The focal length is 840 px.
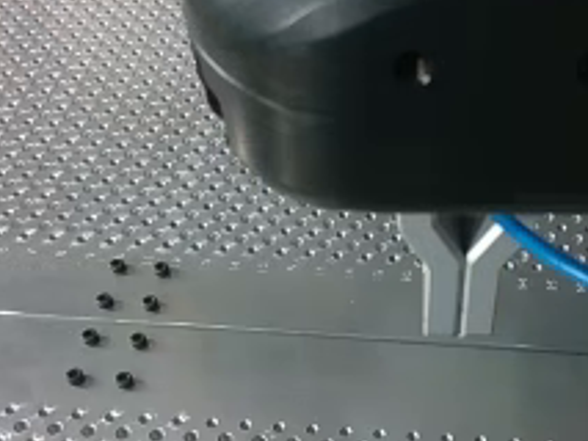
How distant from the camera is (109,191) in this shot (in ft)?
2.128

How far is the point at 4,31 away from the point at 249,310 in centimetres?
40.1

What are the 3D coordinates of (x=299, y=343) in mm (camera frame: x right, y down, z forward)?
(3, 79, 538)

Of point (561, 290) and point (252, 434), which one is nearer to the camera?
point (252, 434)

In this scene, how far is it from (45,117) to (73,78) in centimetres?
5.2

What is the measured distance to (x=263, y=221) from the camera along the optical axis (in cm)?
61.5

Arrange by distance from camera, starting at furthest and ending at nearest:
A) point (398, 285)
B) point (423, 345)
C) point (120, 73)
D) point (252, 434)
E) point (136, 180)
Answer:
point (120, 73) > point (136, 180) > point (398, 285) > point (423, 345) > point (252, 434)

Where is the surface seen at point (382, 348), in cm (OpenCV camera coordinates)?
(5.6, 8.2, 53.0)

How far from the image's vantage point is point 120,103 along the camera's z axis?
2.364 ft

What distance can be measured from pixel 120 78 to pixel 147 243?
0.198 meters

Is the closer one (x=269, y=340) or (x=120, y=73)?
(x=269, y=340)

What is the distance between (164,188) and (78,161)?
7.6 centimetres

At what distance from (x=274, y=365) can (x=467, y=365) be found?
122 millimetres

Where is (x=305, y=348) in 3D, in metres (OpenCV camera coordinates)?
(0.007, 0.082, 0.534)

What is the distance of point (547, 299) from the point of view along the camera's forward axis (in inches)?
21.56

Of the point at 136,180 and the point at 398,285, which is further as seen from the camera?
the point at 136,180

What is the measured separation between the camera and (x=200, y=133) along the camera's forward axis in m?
0.689

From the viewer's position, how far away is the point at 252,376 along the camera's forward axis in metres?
0.523

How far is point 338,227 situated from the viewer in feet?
1.993

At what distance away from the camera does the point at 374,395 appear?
0.506 meters

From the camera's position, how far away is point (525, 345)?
523 millimetres

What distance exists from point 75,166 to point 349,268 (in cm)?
23.3

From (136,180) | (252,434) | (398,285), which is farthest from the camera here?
(136,180)
